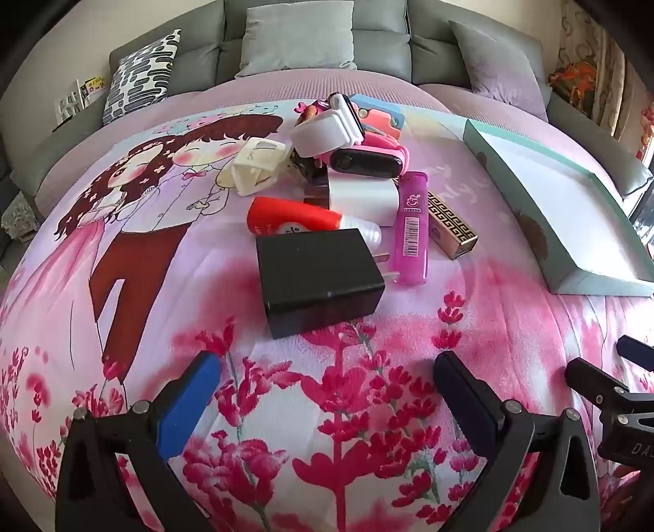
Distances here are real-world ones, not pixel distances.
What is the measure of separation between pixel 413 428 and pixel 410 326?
0.048 metres

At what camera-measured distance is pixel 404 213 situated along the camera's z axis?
5.56 inches

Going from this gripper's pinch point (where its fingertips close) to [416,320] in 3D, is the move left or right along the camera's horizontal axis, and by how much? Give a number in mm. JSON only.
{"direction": "right", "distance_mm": 44}

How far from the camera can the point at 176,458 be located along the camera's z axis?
0.074 meters

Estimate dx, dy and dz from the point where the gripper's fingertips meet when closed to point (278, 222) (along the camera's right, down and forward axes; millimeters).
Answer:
(-25, -67, 0)

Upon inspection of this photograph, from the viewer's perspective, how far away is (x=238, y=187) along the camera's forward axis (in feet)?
0.570

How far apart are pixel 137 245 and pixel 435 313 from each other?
0.204 meters

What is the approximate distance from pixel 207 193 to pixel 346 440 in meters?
0.197

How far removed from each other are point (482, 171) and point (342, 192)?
180mm

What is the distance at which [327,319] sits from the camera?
10.9 centimetres

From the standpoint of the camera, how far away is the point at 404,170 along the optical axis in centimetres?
14.7

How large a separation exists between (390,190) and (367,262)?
0.198 feet

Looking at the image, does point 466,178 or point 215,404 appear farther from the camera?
point 466,178

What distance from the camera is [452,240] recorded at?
136 millimetres

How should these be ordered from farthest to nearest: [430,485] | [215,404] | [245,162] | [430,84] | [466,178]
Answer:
[430,84] > [466,178] > [245,162] > [215,404] > [430,485]

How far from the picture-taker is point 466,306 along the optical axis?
4.75 inches

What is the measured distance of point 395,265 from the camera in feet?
0.430

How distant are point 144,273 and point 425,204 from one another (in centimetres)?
18.6

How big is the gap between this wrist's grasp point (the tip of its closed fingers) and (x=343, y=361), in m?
0.027

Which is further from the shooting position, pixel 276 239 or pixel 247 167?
pixel 247 167

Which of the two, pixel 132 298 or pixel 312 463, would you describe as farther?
pixel 132 298

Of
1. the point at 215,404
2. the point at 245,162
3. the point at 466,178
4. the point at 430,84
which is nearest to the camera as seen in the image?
the point at 215,404

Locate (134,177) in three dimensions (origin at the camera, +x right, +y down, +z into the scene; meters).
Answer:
(-0.222, -0.121, 0.210)

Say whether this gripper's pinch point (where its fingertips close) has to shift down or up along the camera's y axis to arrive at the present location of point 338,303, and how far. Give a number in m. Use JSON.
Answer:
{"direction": "up", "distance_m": 0.026}

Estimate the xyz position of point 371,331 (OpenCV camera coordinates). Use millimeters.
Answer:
(21, 23, 114)

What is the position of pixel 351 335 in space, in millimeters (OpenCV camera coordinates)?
(12, 24, 113)

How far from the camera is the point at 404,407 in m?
0.092
